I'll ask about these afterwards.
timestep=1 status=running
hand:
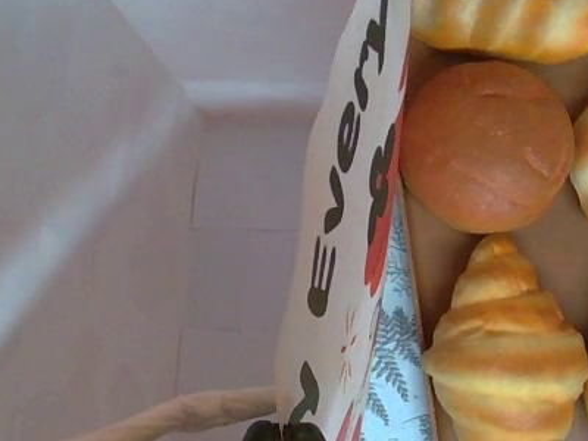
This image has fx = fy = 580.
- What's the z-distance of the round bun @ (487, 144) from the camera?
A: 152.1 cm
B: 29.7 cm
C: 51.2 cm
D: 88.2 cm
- B: 29.7 cm
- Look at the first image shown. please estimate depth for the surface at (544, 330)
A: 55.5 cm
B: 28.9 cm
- B: 28.9 cm
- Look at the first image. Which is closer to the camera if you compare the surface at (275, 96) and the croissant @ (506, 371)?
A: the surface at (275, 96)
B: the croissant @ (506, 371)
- B: the croissant @ (506, 371)
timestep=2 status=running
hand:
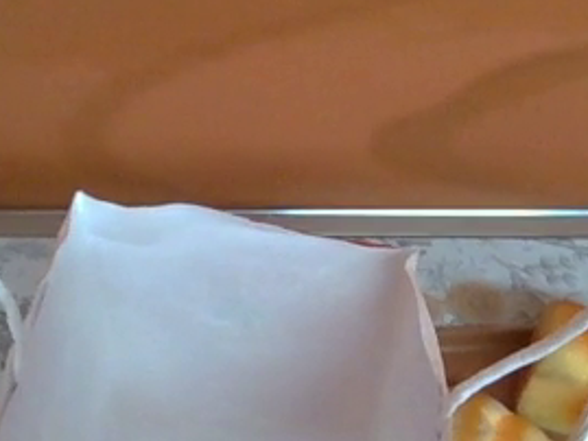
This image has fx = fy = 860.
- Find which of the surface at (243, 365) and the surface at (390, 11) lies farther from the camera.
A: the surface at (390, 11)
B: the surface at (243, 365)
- A: the surface at (390, 11)
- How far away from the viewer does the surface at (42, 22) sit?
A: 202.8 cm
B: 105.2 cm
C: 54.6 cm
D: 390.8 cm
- C: 54.6 cm
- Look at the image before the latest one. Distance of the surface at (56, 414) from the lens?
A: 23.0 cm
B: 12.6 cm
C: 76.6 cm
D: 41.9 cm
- A: 23.0 cm
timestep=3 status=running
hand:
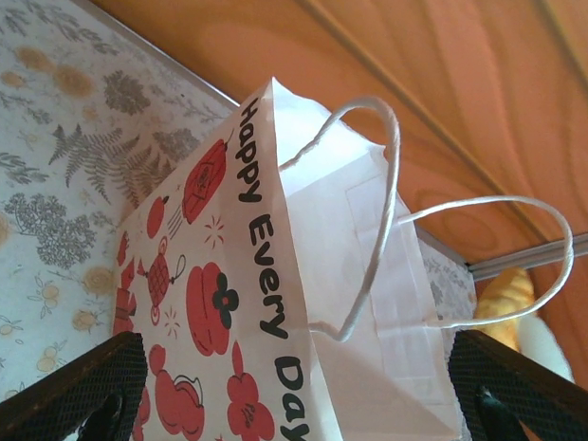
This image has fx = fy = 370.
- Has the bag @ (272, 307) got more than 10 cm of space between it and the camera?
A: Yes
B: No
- A: Yes
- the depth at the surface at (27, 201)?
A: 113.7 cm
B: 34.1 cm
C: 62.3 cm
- B: 34.1 cm
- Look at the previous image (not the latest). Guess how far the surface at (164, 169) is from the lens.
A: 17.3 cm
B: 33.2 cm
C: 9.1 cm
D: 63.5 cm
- D: 63.5 cm
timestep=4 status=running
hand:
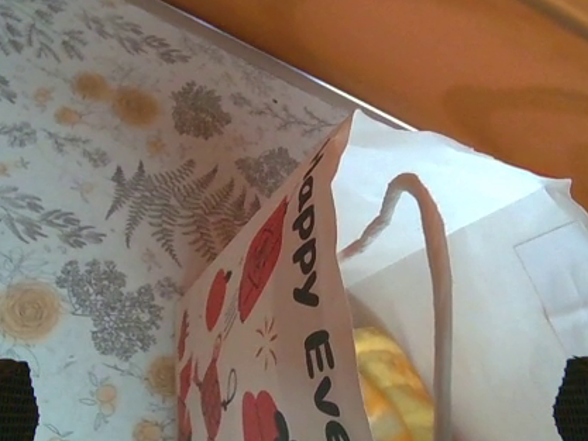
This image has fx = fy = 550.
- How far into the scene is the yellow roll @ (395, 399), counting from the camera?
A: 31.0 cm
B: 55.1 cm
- A: 31.0 cm
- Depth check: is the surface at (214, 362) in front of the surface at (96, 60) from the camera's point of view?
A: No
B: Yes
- B: Yes
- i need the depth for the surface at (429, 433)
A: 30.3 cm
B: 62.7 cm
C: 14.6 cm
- A: 30.3 cm
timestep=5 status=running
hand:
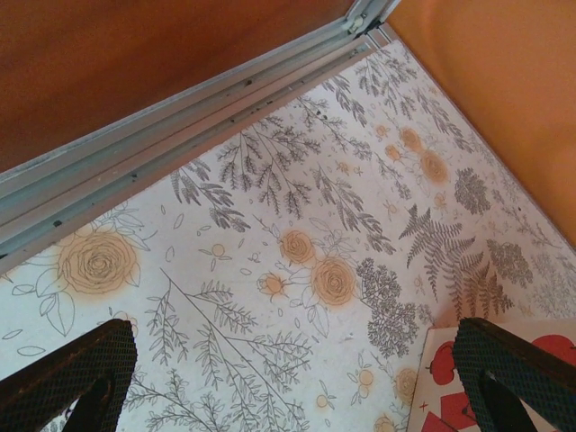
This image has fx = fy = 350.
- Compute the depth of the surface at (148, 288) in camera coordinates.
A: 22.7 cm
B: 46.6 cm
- A: 22.7 cm
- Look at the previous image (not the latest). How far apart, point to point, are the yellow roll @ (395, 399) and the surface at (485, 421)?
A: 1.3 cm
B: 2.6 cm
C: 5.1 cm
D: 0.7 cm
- C: 5.1 cm
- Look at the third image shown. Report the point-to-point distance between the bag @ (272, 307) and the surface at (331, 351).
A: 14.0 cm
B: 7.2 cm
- A: 14.0 cm
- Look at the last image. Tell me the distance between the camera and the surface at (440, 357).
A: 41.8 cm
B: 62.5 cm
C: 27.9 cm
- C: 27.9 cm
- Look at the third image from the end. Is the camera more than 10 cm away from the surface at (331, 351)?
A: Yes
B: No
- A: Yes
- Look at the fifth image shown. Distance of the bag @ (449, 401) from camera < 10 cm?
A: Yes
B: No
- B: No
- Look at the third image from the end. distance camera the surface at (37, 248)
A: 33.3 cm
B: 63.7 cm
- A: 33.3 cm
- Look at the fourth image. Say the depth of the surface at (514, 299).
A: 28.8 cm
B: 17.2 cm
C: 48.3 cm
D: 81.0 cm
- A: 28.8 cm
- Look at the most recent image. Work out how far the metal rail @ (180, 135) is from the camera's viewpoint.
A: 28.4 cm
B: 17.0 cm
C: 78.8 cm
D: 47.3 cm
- A: 28.4 cm
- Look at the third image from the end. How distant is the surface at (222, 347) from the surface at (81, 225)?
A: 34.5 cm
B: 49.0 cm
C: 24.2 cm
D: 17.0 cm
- C: 24.2 cm
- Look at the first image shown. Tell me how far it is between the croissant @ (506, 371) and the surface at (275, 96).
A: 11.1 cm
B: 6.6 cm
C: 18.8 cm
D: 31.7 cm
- C: 18.8 cm
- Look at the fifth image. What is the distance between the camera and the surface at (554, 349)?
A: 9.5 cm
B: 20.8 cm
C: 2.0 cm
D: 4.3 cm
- B: 20.8 cm
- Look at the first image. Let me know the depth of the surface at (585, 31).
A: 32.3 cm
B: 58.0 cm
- A: 32.3 cm
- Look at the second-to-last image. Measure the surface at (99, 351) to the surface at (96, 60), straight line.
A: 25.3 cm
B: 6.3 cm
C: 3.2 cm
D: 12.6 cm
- A: 25.3 cm
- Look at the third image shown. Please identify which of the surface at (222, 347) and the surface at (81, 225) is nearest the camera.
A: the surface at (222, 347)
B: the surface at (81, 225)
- A: the surface at (222, 347)
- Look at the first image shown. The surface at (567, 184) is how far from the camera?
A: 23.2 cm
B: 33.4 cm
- B: 33.4 cm
